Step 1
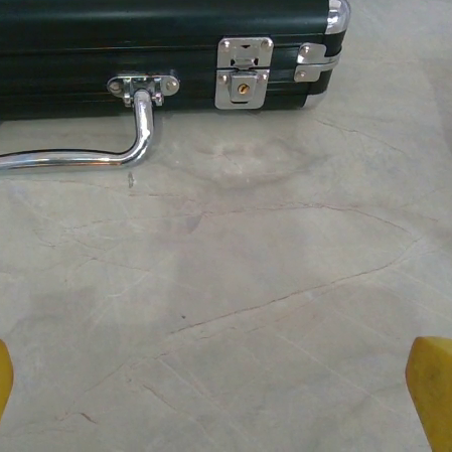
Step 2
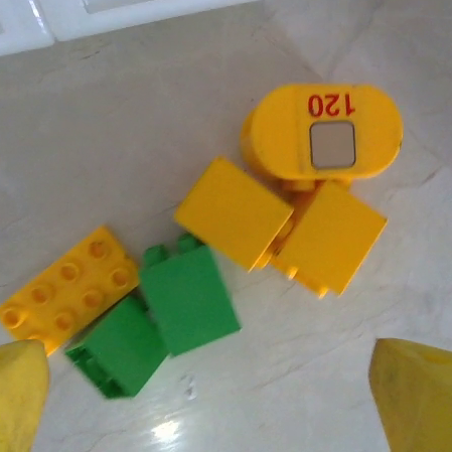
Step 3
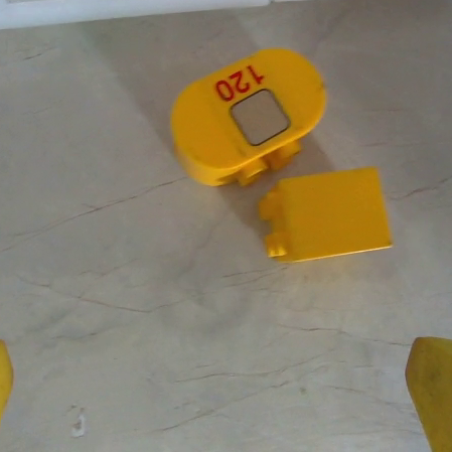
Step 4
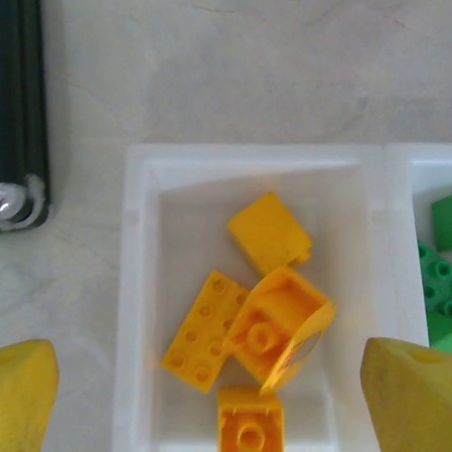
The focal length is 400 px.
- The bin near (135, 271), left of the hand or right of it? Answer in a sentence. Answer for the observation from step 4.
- Relative to my fingers, the bin near (135, 271) is on my left.
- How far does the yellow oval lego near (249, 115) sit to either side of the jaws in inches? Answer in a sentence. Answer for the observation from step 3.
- Laterally, the yellow oval lego near (249, 115) lies away from the gripper tips by 0.7 inches right.
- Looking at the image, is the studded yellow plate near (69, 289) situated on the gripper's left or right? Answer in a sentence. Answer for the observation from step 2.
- Measured against the claw, the studded yellow plate near (69, 289) lies left.
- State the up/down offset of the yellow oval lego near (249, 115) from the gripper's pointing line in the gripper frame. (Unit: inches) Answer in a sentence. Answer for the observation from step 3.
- Relative to where the jaws point in the wrist view, the yellow oval lego near (249, 115) is 1.5 inches up.
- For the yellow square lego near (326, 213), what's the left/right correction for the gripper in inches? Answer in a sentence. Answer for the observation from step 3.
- Laterally, the yellow square lego near (326, 213) lies away from the gripper tips by 1.8 inches right.
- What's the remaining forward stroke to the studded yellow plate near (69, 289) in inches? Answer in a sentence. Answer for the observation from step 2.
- The along-axis distance from the fingertips to the studded yellow plate near (69, 289) works out to 3.0 inches.
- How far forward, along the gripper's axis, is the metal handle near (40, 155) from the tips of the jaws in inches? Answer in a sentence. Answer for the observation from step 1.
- Moving straight along its axis, the tool tip reaches the level of the metal handle near (40, 155) after 4.6 inches.
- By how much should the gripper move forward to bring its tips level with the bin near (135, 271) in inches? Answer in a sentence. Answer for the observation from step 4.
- Only counting the approach direction, the bin near (135, 271) is forward of the fingertip plane by 3.0 inches.
